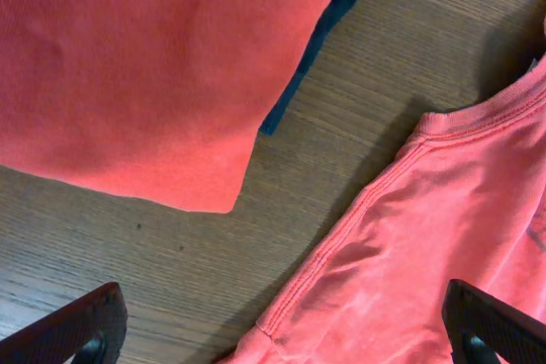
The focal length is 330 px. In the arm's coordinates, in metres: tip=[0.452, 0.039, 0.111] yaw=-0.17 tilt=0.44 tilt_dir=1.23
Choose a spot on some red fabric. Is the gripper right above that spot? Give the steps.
Red fabric: at (122, 90)
Spot straight below the gripper: (270, 231)
Gap right in the picture: about -0.060 m
Gap up in the picture: about 0.068 m
Picture right, in the arm's axes = (cos(yaw), sin(yaw)) = (cos(-0.17), sin(-0.17)) = (0.986, -0.169)
Picture up, in the arm's axes = (-sin(yaw), cos(yaw)) = (0.169, 0.986)
Move = gap right * picture right + gap up * picture up = -0.060 * (0.986, -0.169) + 0.068 * (0.169, 0.986) = (-0.048, 0.077) m
Target = tip + move = (0.452, 0.039) + (-0.048, 0.077) = (0.404, 0.116) m
Length of the move = sqrt((-0.048)^2 + 0.077^2) = 0.091 m
Lined up (within 0.02 m)? 0.091 >= 0.02, so no
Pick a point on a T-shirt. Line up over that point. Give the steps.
T-shirt: at (482, 211)
Spot straight below the gripper: (270, 231)
Gap right in the picture: about 0.144 m
Gap up in the picture: about 0.014 m
Picture right, in the arm's axes = (cos(yaw), sin(yaw)) = (cos(-0.17), sin(-0.17)) = (0.986, -0.169)
Picture up, in the arm's axes = (-sin(yaw), cos(yaw)) = (0.169, 0.986)
Move = gap right * picture right + gap up * picture up = 0.144 * (0.986, -0.169) + 0.014 * (0.169, 0.986) = (0.144, -0.011) m
Target = tip + move = (0.452, 0.039) + (0.144, -0.011) = (0.596, 0.028) m
Length of the move = sqrt(0.144^2 + (-0.011)^2) = 0.144 m
Lined up already (within 0.02 m)? 0.144 >= 0.02, so no
